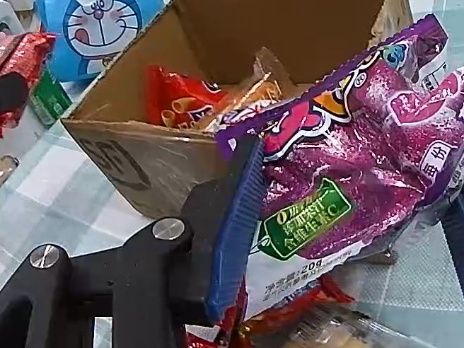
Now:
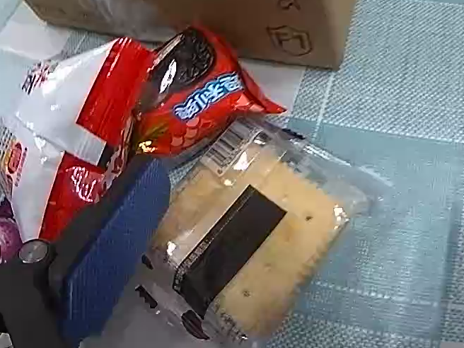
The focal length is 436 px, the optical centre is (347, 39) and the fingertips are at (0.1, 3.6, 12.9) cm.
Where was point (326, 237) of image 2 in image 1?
out of view
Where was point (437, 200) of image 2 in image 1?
out of view
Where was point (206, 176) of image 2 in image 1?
[294, 347]
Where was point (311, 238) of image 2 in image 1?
out of view
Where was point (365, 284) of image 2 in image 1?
out of view
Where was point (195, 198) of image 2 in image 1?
out of view
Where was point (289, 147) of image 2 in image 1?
[358, 325]
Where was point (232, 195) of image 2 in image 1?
out of view
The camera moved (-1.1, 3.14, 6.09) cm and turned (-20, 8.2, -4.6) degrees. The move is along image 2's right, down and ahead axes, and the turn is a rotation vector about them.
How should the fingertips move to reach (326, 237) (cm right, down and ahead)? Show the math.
Same point in image 1: out of view, so can't triangulate
Estimated depth ≈ 14.7 cm
Right of the camera ≈ -0.8 cm
Down from the camera ≈ 7.2 cm
Offset = (right, down, depth) - fingertips = (-0.8, 7.2, 14.7) - (0.1, 3.6, 12.9) = (-0.9, 3.6, 1.8) cm
Between the fingers? no
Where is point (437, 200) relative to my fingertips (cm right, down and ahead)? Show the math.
Same point in image 1: out of view, so can't triangulate
Estimated depth ≈ 16.5 cm
Right of the camera ≈ 3.6 cm
Down from the camera ≈ 6.5 cm
Offset = (right, down, depth) - fingertips = (3.6, 6.5, 16.5) - (0.1, 3.6, 12.9) = (3.5, 2.9, 3.6) cm
Between the fingers? no
